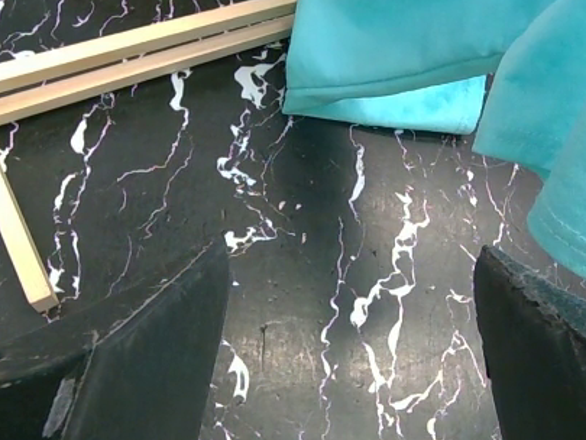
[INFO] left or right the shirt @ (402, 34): Right
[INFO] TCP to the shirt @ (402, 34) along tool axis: 21 cm
